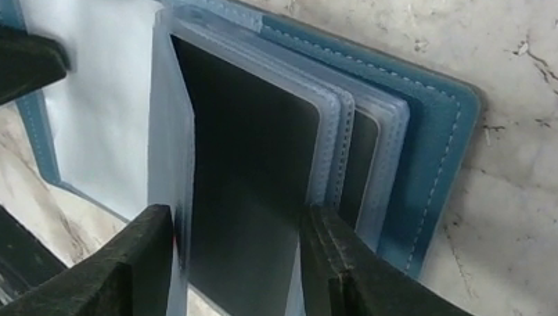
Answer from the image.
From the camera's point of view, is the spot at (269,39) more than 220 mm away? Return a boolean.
False
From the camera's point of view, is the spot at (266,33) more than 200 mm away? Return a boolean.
False
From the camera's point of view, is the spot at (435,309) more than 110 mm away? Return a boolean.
False
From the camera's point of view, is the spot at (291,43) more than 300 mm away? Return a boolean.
False
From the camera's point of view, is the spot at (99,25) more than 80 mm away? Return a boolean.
True
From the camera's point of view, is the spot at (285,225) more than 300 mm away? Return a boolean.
False
